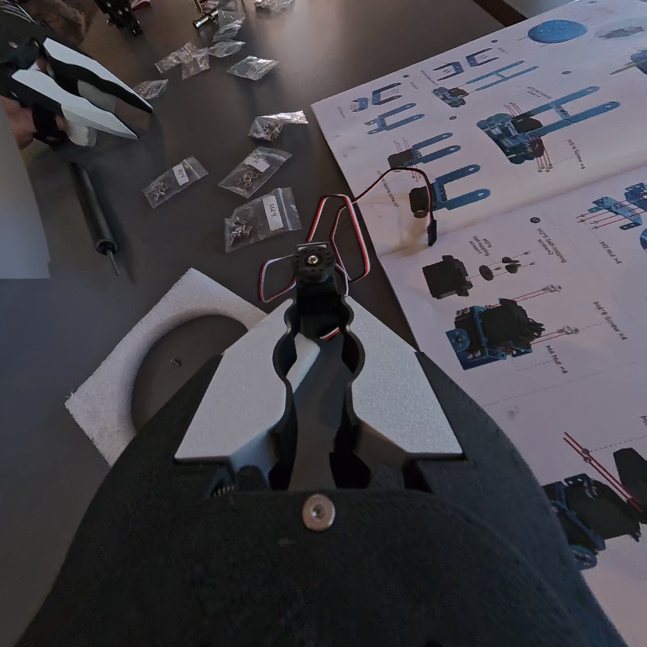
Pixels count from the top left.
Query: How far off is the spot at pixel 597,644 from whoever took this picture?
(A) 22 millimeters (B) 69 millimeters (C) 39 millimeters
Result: C
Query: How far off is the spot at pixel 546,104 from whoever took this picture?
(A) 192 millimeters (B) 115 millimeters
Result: A
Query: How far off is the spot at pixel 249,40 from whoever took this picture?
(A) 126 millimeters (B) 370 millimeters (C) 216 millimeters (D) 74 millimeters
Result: B
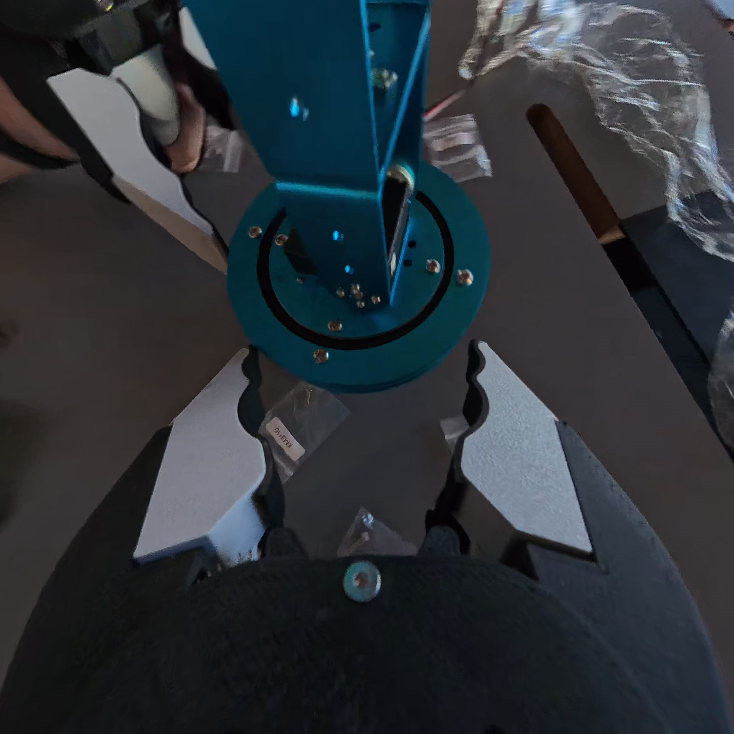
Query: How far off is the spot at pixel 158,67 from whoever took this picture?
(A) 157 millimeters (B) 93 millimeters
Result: A
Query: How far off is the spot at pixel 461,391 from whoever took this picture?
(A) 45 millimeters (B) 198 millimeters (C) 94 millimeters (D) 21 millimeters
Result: B
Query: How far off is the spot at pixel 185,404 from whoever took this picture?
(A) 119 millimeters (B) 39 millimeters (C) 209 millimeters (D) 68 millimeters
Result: C
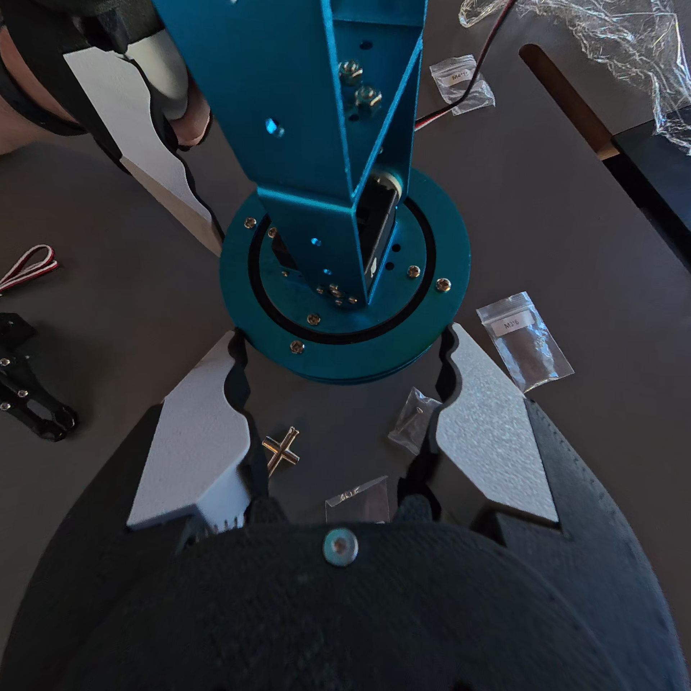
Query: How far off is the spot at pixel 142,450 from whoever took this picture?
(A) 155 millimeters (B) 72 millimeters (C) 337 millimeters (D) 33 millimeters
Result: B
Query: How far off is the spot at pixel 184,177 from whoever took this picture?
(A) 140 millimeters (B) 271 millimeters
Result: A
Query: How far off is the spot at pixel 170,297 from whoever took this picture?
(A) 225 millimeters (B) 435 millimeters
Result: A
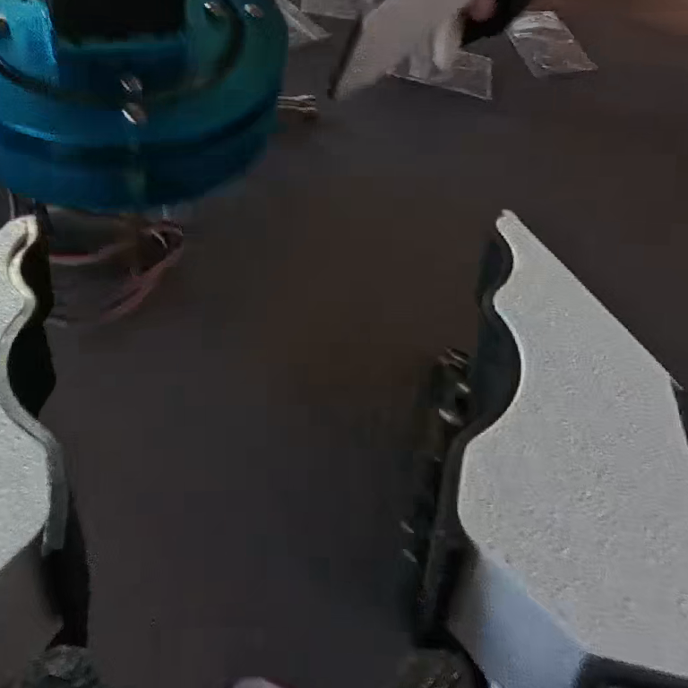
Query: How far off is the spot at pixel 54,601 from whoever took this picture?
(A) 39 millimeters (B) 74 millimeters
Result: B
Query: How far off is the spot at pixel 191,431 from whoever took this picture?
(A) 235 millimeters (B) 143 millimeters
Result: A
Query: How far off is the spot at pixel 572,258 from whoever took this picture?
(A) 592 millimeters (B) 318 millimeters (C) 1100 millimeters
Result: B
